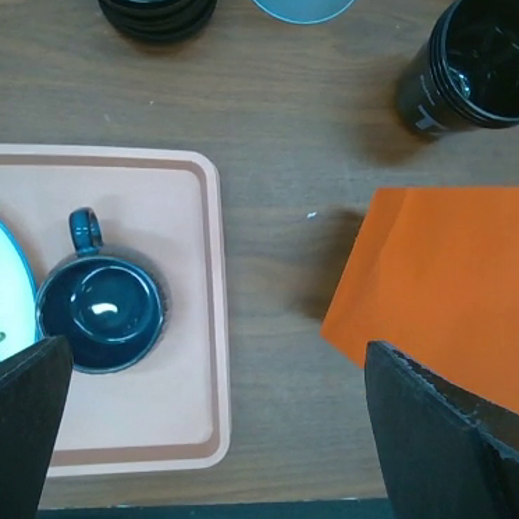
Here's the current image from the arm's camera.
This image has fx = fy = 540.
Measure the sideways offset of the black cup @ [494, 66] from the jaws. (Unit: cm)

right by 19.3

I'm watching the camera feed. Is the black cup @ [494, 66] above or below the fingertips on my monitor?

above

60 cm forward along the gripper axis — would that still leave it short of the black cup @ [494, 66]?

no

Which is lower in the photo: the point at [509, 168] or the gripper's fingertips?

the gripper's fingertips

